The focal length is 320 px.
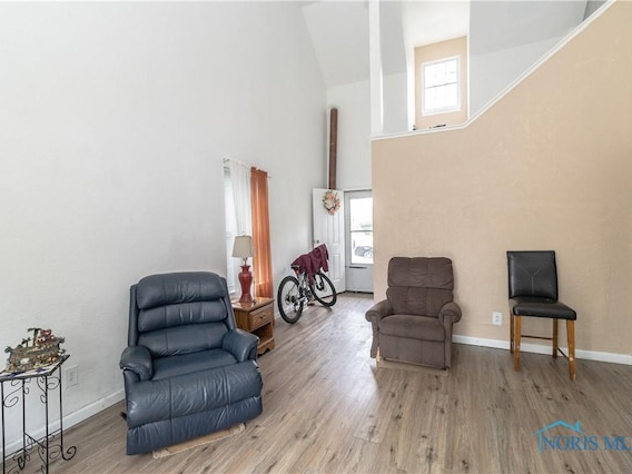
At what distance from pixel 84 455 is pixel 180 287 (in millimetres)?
1208

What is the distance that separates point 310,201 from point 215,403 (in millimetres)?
4395

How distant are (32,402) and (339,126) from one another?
20.5 feet

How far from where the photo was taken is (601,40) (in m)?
3.13

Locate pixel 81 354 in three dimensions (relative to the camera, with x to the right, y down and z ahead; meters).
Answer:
(-1.76, 0.88, 2.30)

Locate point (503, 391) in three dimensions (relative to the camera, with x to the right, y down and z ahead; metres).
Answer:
(1.51, 1.25, 2.67)

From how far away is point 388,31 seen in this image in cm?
565

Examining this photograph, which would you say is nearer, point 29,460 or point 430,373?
point 29,460

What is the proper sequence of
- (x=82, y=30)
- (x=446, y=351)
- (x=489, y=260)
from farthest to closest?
(x=489, y=260) > (x=446, y=351) > (x=82, y=30)

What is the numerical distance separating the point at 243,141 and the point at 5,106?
2.48 meters

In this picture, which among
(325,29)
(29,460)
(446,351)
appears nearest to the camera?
(29,460)

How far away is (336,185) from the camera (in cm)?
665

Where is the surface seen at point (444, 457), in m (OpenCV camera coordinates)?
(0.75, 1.30, 1.92)

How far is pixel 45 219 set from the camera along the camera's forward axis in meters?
2.07

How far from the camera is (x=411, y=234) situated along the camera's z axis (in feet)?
12.8

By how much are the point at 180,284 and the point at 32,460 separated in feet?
4.49

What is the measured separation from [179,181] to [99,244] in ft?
3.34

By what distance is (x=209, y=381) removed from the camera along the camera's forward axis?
2.03 meters

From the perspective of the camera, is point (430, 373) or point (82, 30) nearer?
point (82, 30)

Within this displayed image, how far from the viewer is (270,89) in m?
4.77

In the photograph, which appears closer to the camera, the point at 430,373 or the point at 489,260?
the point at 430,373

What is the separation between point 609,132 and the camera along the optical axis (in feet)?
10.3

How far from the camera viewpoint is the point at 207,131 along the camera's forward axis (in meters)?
3.54
